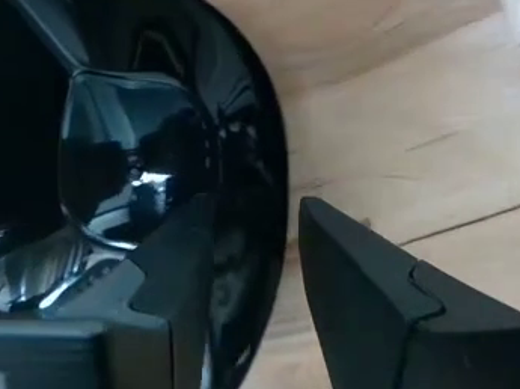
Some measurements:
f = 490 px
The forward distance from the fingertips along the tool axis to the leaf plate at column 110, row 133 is 1.5 cm.
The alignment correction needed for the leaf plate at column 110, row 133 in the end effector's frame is 3.6 cm to the left and 1.6 cm up.
